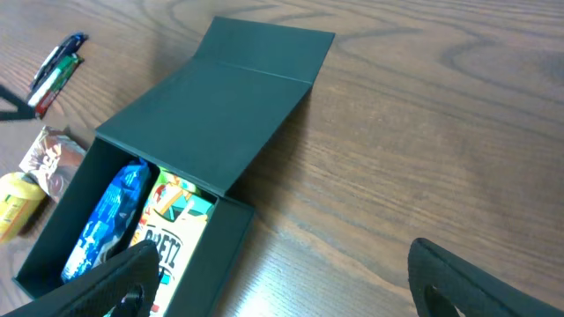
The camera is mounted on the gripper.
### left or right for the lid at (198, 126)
Left

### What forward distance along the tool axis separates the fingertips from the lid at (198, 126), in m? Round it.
0.24 m

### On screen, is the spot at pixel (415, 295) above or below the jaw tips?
Below

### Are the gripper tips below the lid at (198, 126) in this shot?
Yes

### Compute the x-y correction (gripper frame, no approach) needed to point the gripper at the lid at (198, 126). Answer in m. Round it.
0.09 m to the left, 0.03 m down

